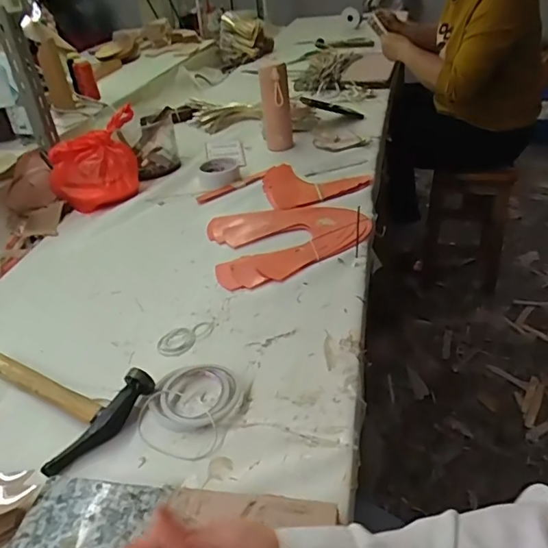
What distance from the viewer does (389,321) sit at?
1.694m

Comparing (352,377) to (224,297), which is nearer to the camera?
(352,377)

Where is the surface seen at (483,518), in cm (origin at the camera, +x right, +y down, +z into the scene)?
(15.3, 17.8, 37.2)

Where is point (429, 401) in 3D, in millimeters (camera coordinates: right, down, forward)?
(441, 360, 1447)

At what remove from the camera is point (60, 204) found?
1.070 m

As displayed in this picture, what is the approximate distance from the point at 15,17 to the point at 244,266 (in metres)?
0.702

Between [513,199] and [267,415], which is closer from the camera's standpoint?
[267,415]

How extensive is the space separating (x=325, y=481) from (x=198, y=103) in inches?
50.65

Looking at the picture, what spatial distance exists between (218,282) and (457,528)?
511 mm

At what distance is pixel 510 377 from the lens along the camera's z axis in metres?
1.493

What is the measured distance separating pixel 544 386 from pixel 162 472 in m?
1.263

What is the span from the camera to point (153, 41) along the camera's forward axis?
2209mm

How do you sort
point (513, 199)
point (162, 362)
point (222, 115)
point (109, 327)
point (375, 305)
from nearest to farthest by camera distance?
1. point (162, 362)
2. point (109, 327)
3. point (222, 115)
4. point (375, 305)
5. point (513, 199)

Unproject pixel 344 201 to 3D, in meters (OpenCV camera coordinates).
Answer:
(0.133, -0.136, 0.961)

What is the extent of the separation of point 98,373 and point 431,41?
5.380 feet

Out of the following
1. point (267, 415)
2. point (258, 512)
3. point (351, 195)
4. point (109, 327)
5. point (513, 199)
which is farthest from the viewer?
point (513, 199)

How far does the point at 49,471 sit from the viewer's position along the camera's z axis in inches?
20.41

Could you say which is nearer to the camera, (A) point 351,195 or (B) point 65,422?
(B) point 65,422

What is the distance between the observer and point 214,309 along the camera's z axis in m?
0.737

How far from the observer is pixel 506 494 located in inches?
48.50

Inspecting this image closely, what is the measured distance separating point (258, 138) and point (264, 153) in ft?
0.275

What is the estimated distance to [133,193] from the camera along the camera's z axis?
1.092 meters

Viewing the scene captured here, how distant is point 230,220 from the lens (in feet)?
3.120
